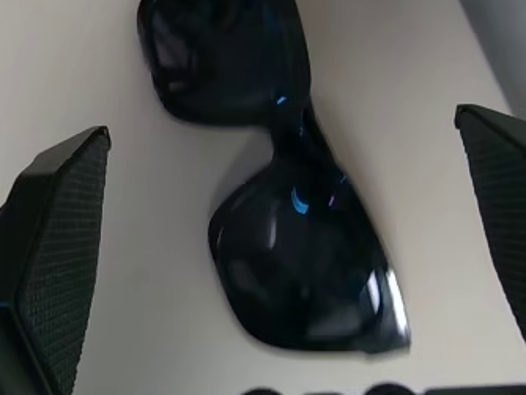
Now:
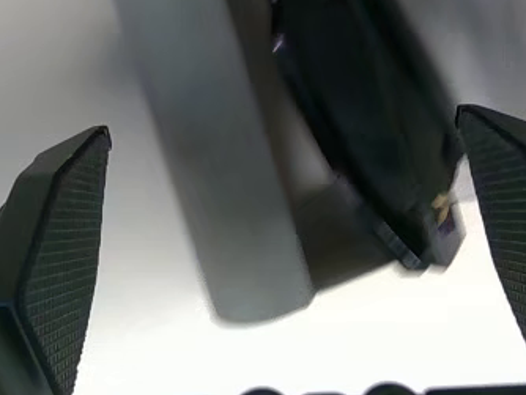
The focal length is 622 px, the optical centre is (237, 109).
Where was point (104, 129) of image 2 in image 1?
on the gripper
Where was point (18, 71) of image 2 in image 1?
[430, 158]
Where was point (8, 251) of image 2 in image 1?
on the gripper
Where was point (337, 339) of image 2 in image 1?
out of view
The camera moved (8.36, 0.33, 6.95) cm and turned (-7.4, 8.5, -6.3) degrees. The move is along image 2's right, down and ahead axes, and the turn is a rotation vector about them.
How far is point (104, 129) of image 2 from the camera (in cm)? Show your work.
Match in image 1: it moves with the camera, so can't triangulate
Depth ≈ 12.4 cm
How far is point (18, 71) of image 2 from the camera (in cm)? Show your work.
Match in image 1: (430, 158)
Lens distortion: small
With the camera's turn undone = (430, 158) rotated by (7.4, -8.5, 6.3) degrees = (330, 92)
Disparity in x = 330 - 18 = 312 px
Pixels from centre = 330 - 237 = 93 px
Depth = (focal length * move right - pixels from centre * move ahead) / disparity = (622 * 8.36 - 93 * 6.95) / 312 = (5199.92 - 646.35) / 312 = 4553.57 / 312 = 14.6 cm
